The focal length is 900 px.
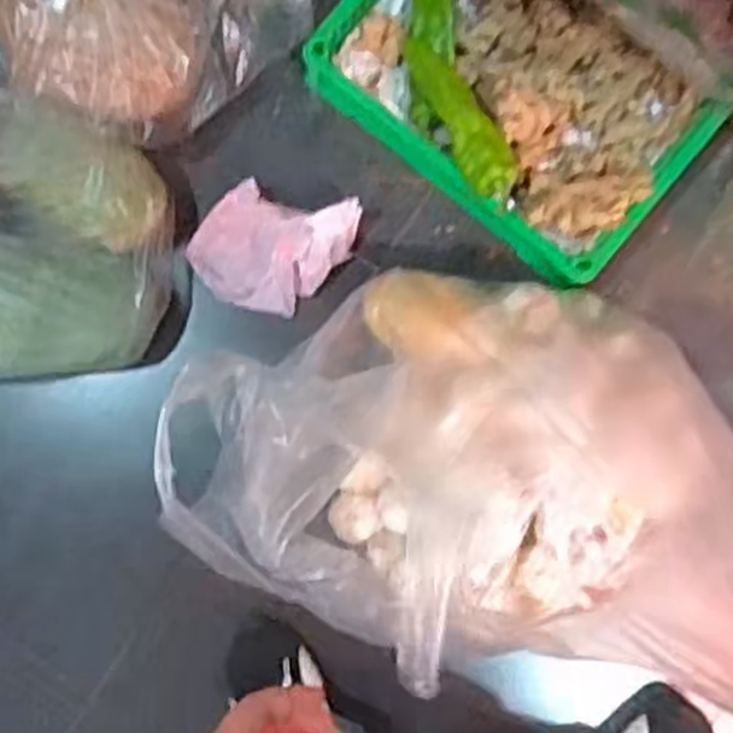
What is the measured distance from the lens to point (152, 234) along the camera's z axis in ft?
3.172

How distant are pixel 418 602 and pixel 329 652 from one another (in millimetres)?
397

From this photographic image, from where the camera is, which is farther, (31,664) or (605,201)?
(31,664)

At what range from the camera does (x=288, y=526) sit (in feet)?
2.589

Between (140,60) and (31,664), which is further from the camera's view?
(31,664)

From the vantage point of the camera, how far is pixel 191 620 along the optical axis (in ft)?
3.512

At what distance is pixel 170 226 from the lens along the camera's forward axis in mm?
1015

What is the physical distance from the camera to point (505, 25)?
3.349 ft

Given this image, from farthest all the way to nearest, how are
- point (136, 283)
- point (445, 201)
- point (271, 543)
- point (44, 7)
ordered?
point (445, 201) > point (136, 283) > point (44, 7) > point (271, 543)

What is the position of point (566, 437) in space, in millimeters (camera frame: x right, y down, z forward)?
(206, 72, 951)

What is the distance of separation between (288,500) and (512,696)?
48.1cm

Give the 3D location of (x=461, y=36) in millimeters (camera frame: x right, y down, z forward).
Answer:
(110, -382, 1027)

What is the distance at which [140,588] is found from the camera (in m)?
1.088

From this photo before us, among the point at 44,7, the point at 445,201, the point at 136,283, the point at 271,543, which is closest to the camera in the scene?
the point at 271,543

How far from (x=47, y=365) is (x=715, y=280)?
2.582 ft

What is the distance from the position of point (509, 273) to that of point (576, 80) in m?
0.238

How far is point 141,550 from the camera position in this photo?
107.9 centimetres

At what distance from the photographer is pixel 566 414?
946 millimetres

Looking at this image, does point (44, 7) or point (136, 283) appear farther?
point (136, 283)

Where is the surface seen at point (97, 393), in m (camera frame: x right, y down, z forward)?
(-0.322, 0.033, 1.059)

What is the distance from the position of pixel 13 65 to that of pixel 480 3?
0.529 meters

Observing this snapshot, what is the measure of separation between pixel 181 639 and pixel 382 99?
67.9 centimetres

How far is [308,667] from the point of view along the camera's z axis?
1038 millimetres
